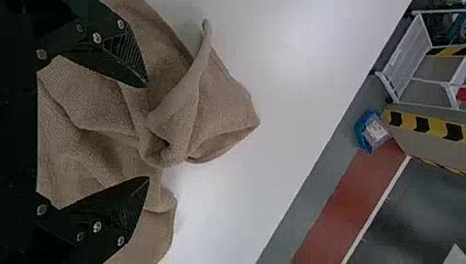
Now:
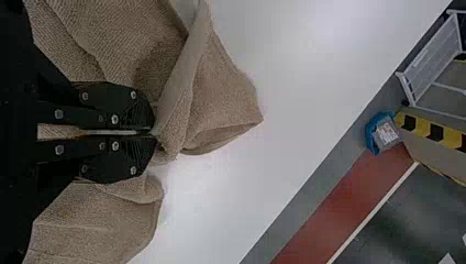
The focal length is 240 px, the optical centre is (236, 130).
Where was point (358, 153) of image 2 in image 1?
[353, 152]
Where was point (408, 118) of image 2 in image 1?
[394, 114]
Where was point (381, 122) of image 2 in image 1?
[370, 121]
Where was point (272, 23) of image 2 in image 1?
[258, 37]
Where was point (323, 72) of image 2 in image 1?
[308, 75]
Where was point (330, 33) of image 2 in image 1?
[309, 41]
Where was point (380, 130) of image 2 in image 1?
[370, 128]
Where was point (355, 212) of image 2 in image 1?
[358, 213]
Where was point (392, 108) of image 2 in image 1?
[378, 106]
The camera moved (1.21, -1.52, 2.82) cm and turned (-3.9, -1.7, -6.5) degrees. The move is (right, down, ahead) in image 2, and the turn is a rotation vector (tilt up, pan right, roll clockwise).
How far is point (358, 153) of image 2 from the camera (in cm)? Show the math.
Same point in image 1: (353, 152)
Lens distortion: small
With the camera's turn undone = (353, 152) rotated by (3.9, 1.7, 6.5) degrees = (359, 149)
Parallax in y = 149 − 153 = -4 px, too small to triangulate
Estimated depth ≈ 192.3 cm
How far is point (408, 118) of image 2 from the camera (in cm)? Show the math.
Same point in image 1: (394, 114)
Lens distortion: small
With the camera's turn undone = (394, 114) rotated by (3.9, 1.7, 6.5) degrees = (407, 116)
Parallax in y = 116 − 118 = -2 px, too small to triangulate
Estimated depth ≈ 184.8 cm
